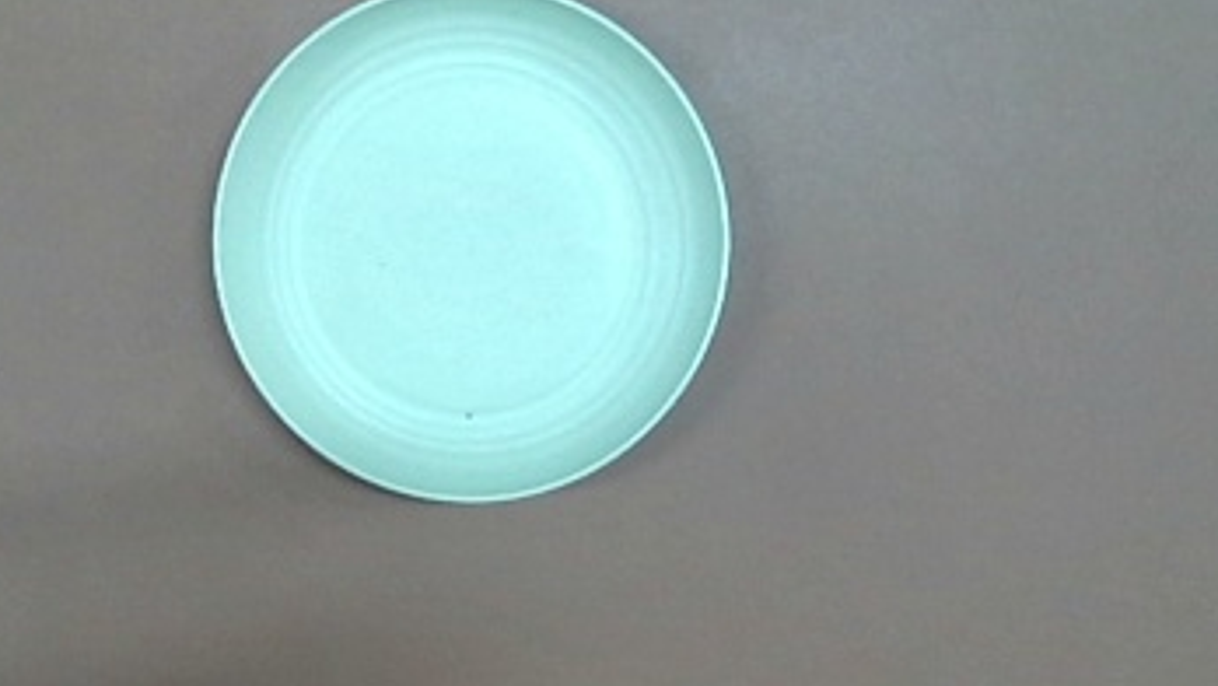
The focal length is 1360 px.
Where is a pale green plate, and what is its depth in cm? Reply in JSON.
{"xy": [474, 239], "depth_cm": 60.6}
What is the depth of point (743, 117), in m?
0.60
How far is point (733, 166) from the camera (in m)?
0.61
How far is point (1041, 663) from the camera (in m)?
0.65
